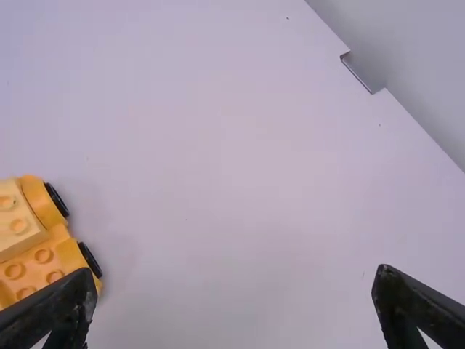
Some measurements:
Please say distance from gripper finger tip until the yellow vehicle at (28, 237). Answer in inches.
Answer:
5.3
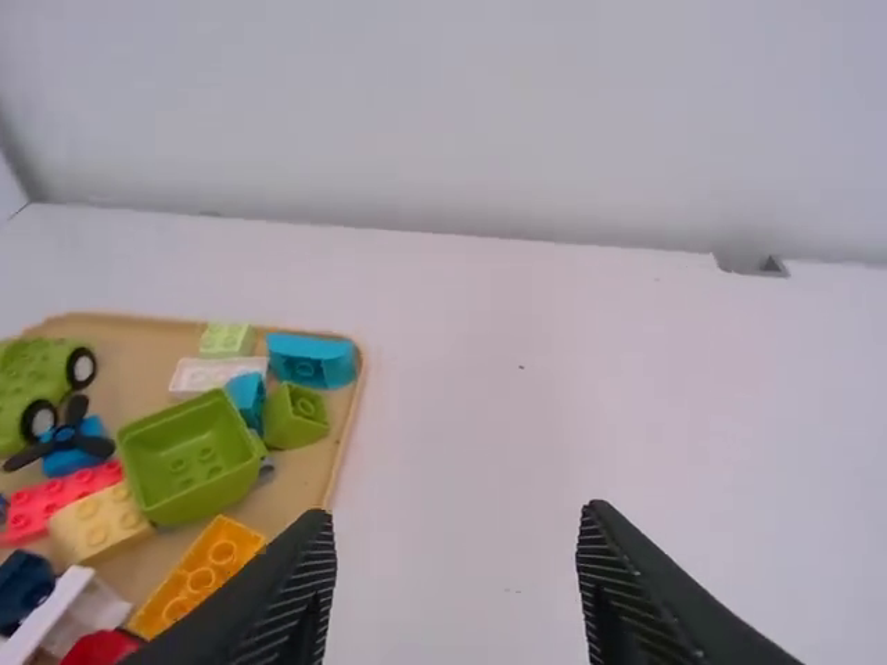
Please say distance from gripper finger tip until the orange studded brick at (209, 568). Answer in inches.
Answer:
9.4
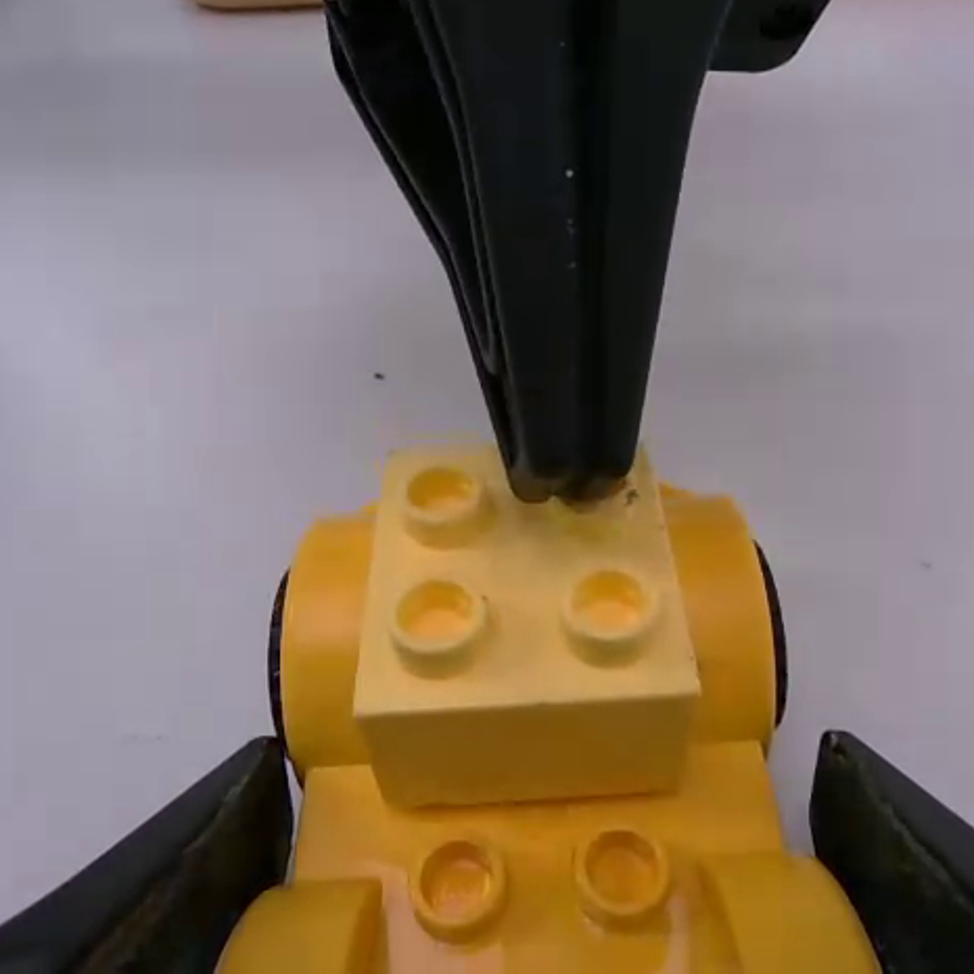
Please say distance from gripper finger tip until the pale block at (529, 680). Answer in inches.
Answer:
1.1
